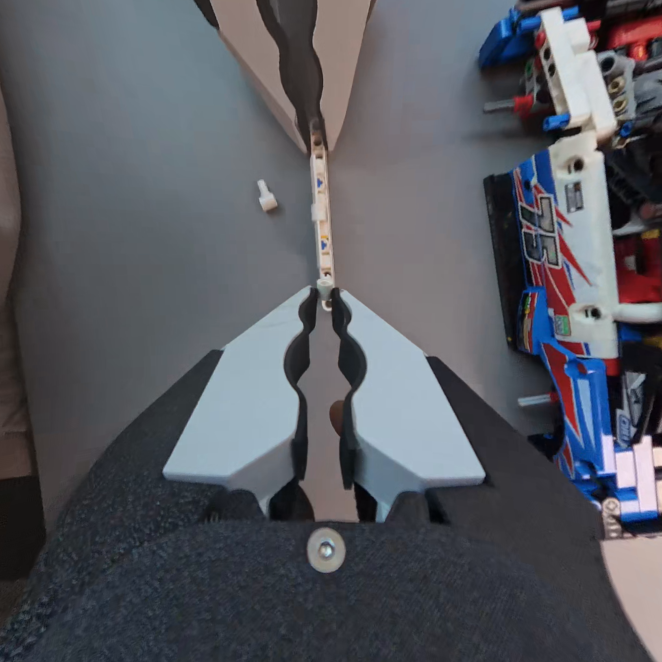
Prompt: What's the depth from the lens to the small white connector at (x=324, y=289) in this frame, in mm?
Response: Looks like 148 mm.

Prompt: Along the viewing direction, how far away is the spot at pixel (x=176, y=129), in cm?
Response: It's roughly 18.1 cm from the lens.

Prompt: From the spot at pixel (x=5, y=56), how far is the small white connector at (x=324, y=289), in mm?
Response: It comes to 229 mm.

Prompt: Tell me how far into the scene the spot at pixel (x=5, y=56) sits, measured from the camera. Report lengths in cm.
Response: 17.8 cm from the camera.

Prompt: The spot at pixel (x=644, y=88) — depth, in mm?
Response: Its depth is about 144 mm.

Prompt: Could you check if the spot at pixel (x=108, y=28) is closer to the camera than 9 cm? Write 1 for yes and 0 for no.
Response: 0

